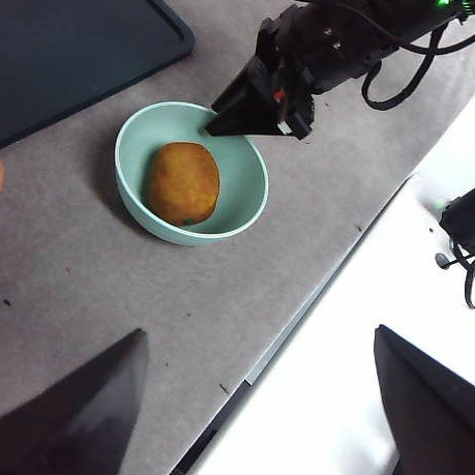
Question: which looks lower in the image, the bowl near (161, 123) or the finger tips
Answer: the finger tips

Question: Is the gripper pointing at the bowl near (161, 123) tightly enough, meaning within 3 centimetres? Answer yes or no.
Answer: no

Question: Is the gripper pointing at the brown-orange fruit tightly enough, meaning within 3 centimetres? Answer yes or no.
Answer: no

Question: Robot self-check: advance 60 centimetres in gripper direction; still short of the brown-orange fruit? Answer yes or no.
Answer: no

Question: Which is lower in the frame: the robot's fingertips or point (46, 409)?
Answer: point (46, 409)

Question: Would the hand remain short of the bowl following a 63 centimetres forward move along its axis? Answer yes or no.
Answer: no

